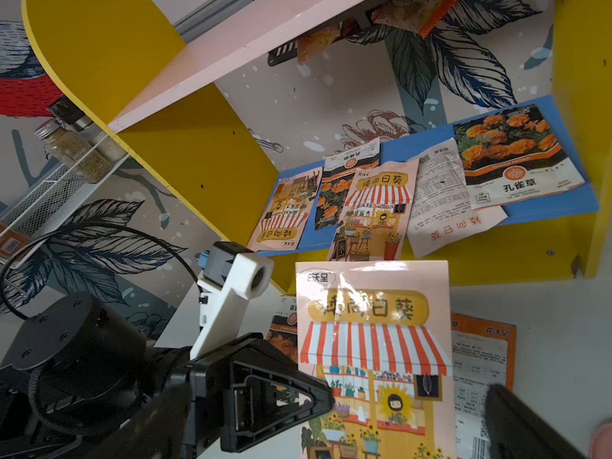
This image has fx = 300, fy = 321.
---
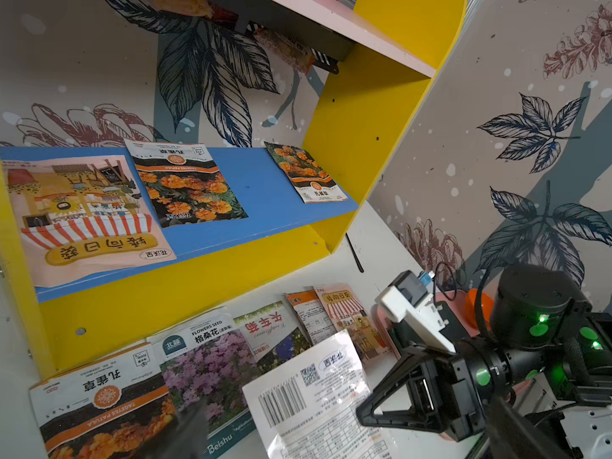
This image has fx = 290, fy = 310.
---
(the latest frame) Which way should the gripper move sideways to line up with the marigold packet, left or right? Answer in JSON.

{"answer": "left"}

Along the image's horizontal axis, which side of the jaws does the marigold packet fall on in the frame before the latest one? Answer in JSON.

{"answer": "right"}

